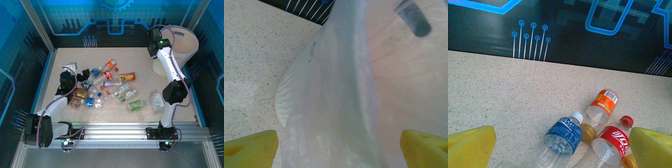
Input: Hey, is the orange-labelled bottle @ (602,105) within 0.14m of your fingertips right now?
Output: Nope.
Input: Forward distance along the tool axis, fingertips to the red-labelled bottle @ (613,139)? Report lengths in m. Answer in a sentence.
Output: The axial distance from the jaws to the red-labelled bottle @ (613,139) is 0.115m.
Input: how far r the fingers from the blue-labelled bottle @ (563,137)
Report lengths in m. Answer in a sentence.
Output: The separation between the fingertips and the blue-labelled bottle @ (563,137) measures 0.156m.
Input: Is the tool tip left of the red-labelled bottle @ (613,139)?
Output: Yep.
